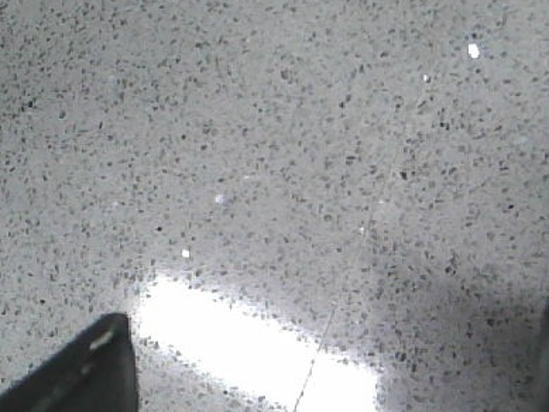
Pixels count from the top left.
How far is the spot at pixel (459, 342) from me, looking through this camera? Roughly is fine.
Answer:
About 245mm.
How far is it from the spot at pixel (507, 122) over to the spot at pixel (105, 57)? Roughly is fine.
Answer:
About 177mm.
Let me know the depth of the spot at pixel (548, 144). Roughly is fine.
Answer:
About 246mm.
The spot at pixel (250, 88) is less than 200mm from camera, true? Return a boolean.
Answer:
False
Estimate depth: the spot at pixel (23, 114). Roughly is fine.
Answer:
About 323mm.
